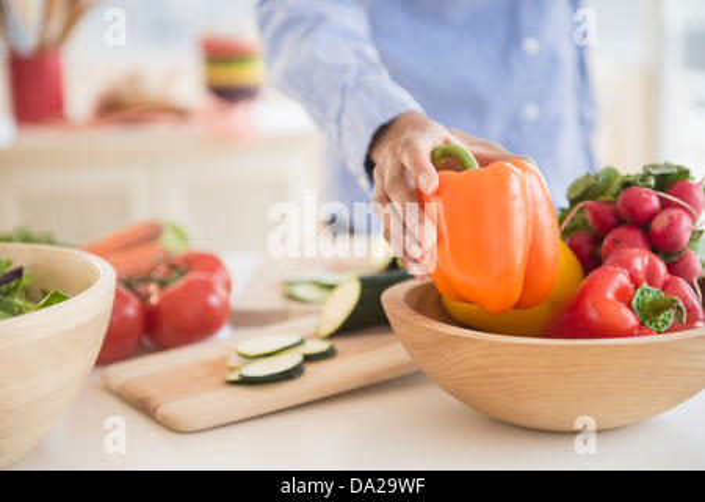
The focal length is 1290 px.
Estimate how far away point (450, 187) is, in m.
0.870
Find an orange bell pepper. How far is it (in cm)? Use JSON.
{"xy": [492, 232], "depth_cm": 86.2}
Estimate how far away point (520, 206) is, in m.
0.860
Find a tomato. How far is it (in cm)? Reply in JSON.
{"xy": [187, 311], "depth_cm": 104.8}
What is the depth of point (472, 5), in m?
1.327
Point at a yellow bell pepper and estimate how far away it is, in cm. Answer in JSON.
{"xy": [524, 316], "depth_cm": 89.7}
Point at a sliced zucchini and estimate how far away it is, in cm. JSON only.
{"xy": [357, 303], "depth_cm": 101.1}
